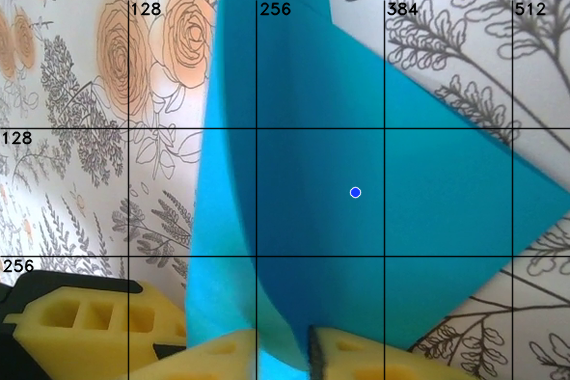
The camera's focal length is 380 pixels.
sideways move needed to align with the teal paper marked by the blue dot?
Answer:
Right by 1.3 centimeters
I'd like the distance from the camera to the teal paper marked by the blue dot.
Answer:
7.5 centimeters
